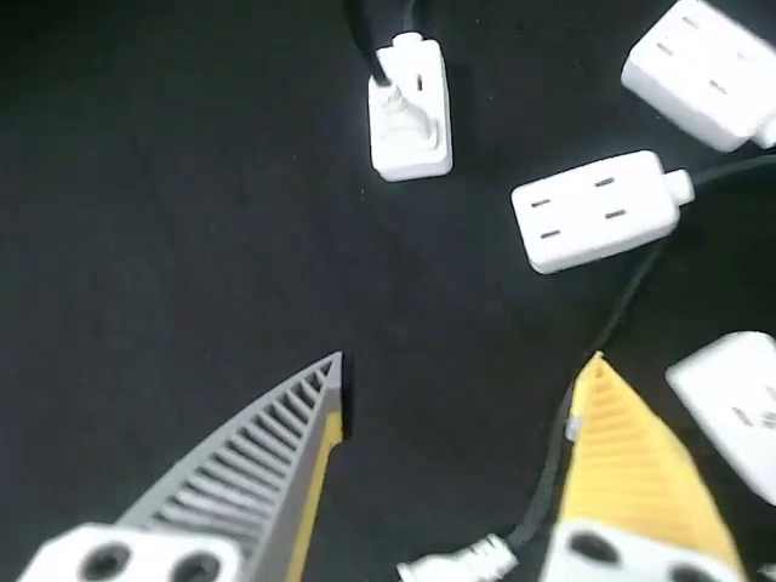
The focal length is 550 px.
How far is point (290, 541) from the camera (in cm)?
8.7
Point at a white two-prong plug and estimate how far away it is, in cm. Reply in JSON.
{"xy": [410, 138], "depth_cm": 20.7}
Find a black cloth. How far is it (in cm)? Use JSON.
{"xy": [206, 237], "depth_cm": 24.7}
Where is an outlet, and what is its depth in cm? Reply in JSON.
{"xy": [725, 382], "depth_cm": 17.1}
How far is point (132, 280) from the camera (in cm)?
25.6
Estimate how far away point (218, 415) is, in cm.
23.9
